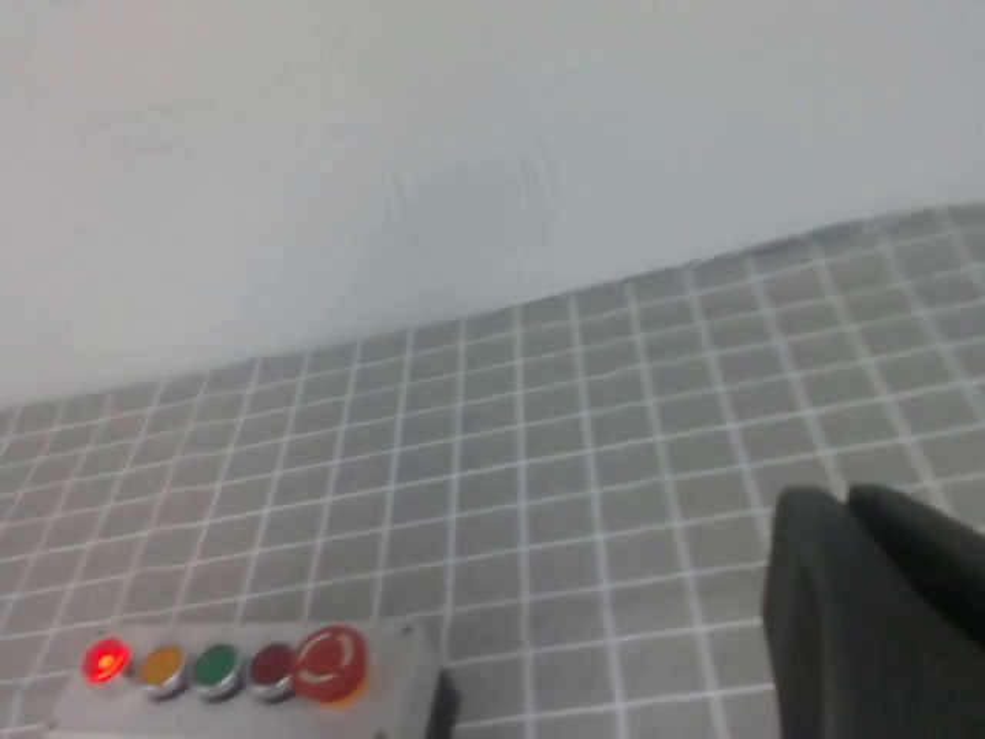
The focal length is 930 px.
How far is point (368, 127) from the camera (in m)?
0.695
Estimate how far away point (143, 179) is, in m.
0.730
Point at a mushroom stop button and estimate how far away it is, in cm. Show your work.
Pixel: (330, 659)
Endpoints: (291, 664), (368, 664)
Apparent size = 368 - 291 = 77 px
Real size: about 3.7 cm
Depth = focal length * real size / apparent size = 930 * 3.7 / 77 = 44.7 cm
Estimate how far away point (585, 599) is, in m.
0.533
